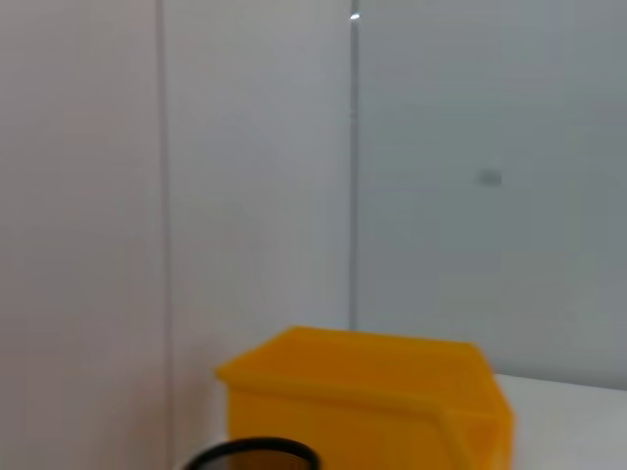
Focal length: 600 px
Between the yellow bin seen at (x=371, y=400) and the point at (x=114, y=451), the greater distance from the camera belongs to the point at (x=114, y=451).
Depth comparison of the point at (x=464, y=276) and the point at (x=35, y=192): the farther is the point at (x=464, y=276).
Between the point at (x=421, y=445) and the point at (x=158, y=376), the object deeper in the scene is the point at (x=158, y=376).
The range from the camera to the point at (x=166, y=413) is 572 millimetres.
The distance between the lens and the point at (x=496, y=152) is 797 millimetres.
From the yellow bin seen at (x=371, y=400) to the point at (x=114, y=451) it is 239 millimetres.
